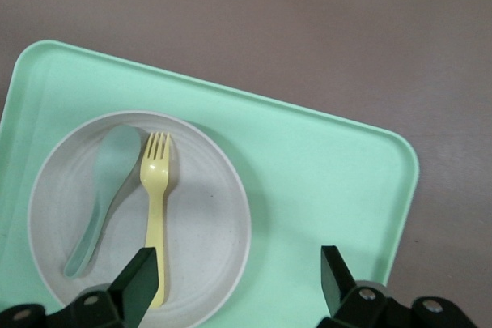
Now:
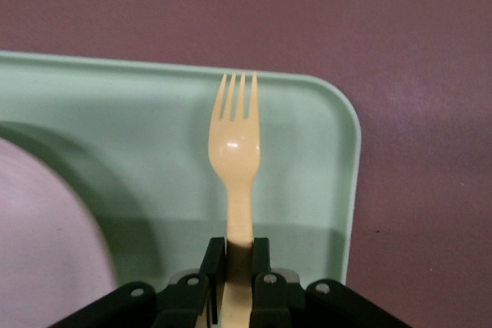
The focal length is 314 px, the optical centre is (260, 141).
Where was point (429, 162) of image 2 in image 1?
[460, 202]
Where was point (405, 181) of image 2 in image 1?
[441, 211]
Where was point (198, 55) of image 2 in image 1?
[321, 105]
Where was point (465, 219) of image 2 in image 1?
[479, 246]
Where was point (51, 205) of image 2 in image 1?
[210, 180]
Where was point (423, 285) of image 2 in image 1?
[442, 285]
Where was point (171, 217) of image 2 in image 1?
[283, 203]
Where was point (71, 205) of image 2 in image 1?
[223, 182]
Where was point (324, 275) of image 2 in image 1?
[376, 263]
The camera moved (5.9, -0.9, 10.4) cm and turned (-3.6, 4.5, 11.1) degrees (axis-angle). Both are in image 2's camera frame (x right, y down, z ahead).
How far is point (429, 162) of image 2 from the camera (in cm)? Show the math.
Same point in image 1: (460, 202)
Lens distortion: small
Without the rotation = (460, 202) rotated by (3.6, -4.5, -11.1) degrees = (432, 144)
Shift in y = 144 - 162 = -18 px
Pixels from centre = 144 - 141 = 3 px
Depth = (focal length * move down - pixels from centre * move ahead) / shift = (314 * (-0.9) - 3 * 10.4) / (-18) = (-282.6 - 31.2) / (-18) = -313.8 / (-18) = 17.4 cm
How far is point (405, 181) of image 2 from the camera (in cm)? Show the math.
Same point in image 1: (441, 211)
Lens distortion: small
Without the rotation = (441, 211) rotated by (3.6, -4.5, -11.1) degrees = (416, 156)
Shift in y = 156 - 181 = -25 px
Pixels from centre = 156 - 141 = 15 px
Depth = (focal length * move down - pixels from centre * move ahead) / shift = (314 * (-0.9) - 15 * 10.4) / (-25) = (-282.6 - 156) / (-25) = -438.6 / (-25) = 17.5 cm
